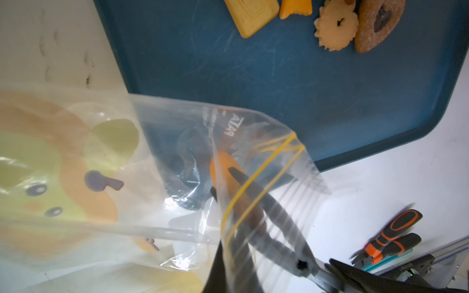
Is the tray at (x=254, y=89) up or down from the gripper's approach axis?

Move the gripper up.

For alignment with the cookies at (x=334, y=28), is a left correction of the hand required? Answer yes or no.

No

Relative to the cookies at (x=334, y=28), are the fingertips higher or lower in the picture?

The fingertips are lower in the picture.

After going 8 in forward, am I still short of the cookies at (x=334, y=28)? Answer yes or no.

No

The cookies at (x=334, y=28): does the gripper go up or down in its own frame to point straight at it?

Go up.

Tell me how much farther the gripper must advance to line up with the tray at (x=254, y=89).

Still 10.0 cm.

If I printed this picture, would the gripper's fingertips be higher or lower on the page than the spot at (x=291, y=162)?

In the picture, the gripper's fingertips appear lower than the spot at (x=291, y=162).

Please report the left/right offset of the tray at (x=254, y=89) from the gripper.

1.9 cm to the right, approximately.

